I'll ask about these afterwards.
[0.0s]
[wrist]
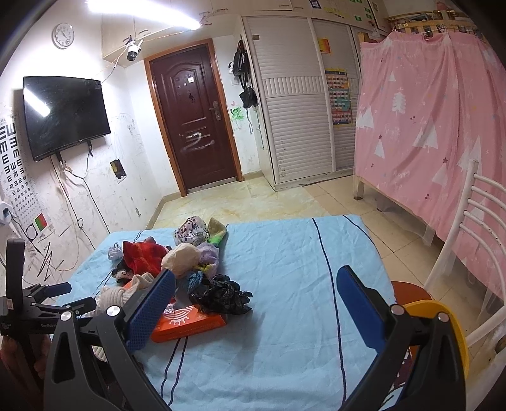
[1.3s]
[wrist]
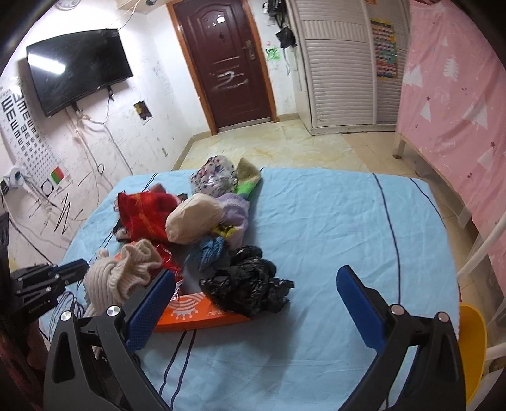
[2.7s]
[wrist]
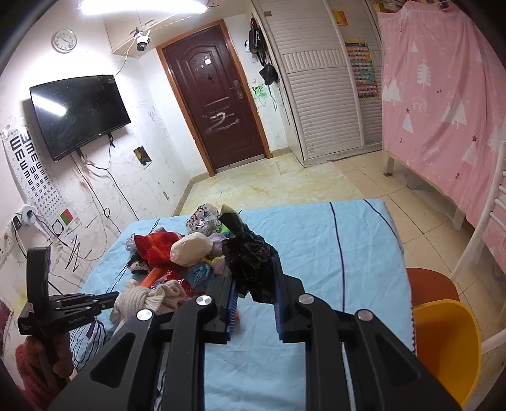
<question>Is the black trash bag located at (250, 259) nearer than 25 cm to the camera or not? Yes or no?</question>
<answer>yes</answer>
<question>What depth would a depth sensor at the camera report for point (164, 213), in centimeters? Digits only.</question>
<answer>178.2</answer>
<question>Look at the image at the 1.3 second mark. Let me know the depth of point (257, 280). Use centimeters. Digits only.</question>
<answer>11.4</answer>
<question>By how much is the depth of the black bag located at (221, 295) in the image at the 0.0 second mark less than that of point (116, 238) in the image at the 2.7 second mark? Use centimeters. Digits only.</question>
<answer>90.5</answer>
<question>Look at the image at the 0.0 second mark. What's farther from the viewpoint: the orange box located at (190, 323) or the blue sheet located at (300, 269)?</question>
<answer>blue sheet</answer>
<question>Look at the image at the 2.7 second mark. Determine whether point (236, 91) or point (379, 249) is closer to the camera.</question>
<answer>point (379, 249)</answer>
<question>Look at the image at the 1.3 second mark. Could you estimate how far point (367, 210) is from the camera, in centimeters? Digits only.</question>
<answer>17.9</answer>
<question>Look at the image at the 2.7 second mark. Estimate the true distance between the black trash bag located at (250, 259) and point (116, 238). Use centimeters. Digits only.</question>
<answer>135.1</answer>
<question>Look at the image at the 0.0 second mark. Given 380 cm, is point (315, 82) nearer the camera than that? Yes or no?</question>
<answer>yes</answer>
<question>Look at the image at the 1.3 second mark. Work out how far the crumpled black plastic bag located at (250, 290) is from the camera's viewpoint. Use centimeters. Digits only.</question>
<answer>10.7</answer>
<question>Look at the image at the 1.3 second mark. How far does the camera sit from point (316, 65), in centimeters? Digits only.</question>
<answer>129.8</answer>
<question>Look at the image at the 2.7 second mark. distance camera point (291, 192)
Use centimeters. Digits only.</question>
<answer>173.4</answer>
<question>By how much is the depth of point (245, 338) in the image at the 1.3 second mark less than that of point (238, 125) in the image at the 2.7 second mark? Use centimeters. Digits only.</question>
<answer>218.4</answer>
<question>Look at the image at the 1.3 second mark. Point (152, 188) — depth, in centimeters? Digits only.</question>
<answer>20.6</answer>
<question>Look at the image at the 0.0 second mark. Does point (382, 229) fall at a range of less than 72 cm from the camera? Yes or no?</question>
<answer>no</answer>
